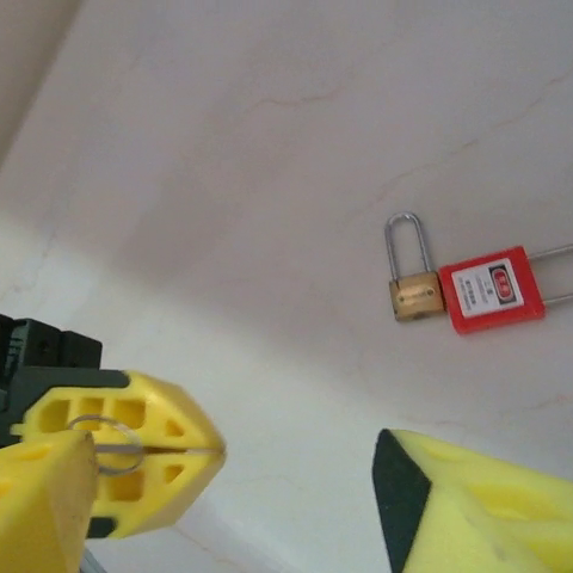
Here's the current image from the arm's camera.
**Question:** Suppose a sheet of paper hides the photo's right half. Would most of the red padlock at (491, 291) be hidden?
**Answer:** yes

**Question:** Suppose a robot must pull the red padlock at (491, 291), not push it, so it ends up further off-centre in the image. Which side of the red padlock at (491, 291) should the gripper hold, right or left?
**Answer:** right

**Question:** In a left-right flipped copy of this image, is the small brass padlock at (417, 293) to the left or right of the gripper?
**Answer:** left

